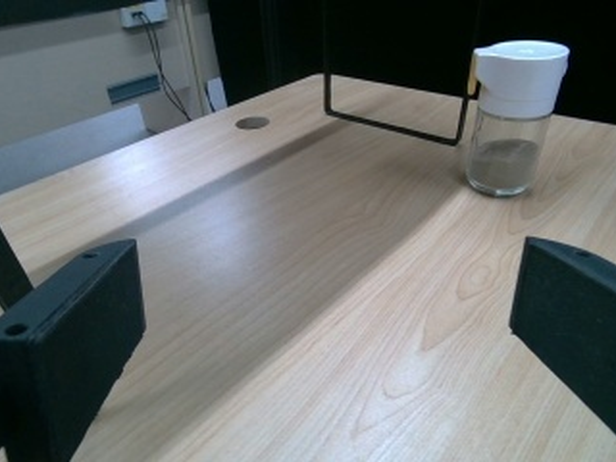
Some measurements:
Q: Could you estimate how far pixel 258,158 is from the camera? [meters] Round it.
A: 0.59 m
Q: Give the depth of pixel 89,147 relative to the camera. [meters] Round it.
A: 2.32 m
Q: I'm trying to tell which is farther from the camera, pixel 76,253 or pixel 497,384.
A: Pixel 76,253
Q: depth of pixel 301,58
[meters] Round it.
A: 1.71 m
Q: I need the actual distance from pixel 266,303 to pixel 301,58, not the on-screen one. [meters] Round it.
A: 1.56 m
Q: is pixel 335,264 further away than 0.2 m from cam
Answer yes or no.
A: Yes
Q: Need depth of pixel 266,303 from the camera. [meters] Round it.
A: 0.35 m
